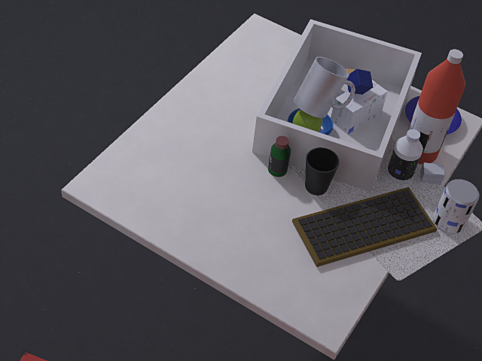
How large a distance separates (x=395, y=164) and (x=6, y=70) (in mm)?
2053

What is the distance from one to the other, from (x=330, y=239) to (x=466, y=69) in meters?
2.106

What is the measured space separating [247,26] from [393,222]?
76.0cm

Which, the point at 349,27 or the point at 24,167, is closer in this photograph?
the point at 24,167

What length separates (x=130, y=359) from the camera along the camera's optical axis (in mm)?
2465

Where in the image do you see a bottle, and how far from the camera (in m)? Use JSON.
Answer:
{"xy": [279, 157], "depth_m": 1.777}

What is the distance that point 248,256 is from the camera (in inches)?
65.90

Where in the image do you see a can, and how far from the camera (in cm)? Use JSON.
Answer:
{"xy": [456, 206], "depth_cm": 168.4}

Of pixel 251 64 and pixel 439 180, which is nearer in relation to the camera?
pixel 439 180

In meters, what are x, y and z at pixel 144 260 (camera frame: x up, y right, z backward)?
(-0.281, -0.336, -2.715)

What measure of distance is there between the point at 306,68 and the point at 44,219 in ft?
4.005

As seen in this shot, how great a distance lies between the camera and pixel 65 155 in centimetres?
300.4

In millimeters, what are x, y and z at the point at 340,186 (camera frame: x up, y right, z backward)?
(-13, 233, -1822)

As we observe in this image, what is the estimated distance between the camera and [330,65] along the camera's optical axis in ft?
6.032

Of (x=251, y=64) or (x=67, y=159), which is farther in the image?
(x=67, y=159)

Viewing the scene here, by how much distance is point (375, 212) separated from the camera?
5.775 feet

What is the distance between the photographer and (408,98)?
2.041 m

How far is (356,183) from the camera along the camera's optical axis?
1.814 m

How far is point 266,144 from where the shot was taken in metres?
1.836
